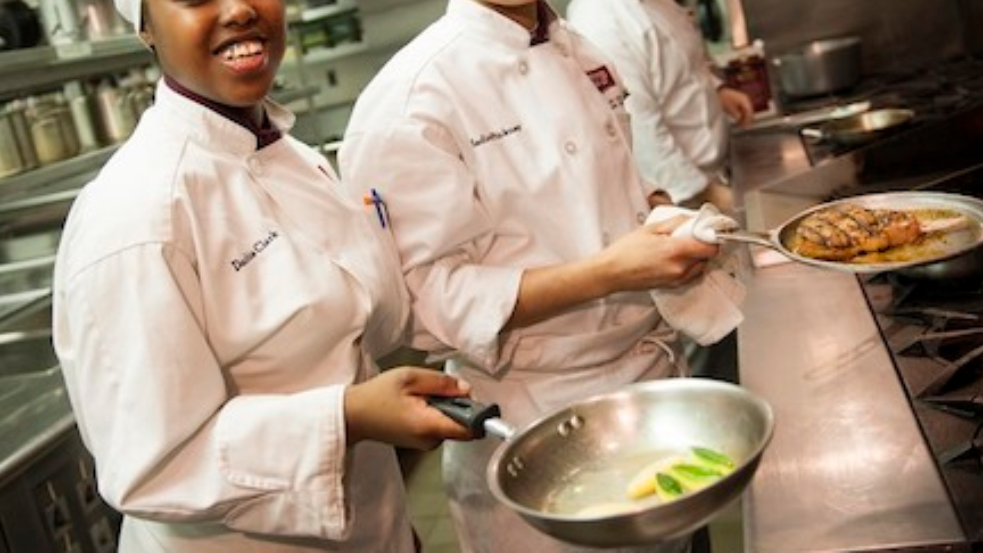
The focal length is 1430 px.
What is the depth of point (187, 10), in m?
1.56
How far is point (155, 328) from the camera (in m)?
1.45
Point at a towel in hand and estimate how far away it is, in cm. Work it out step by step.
Position in the image: (708, 290)
Edge pixels: (697, 210), (708, 344)
Size in pixels = √((708 − 697)² + (344 − 210)²) = 134 px
True size ≈ 17.2 cm
Depth = focal length × true size ÷ size in pixels = 1430 × 17.2 ÷ 134 = 183.6 cm
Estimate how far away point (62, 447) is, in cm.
215.0
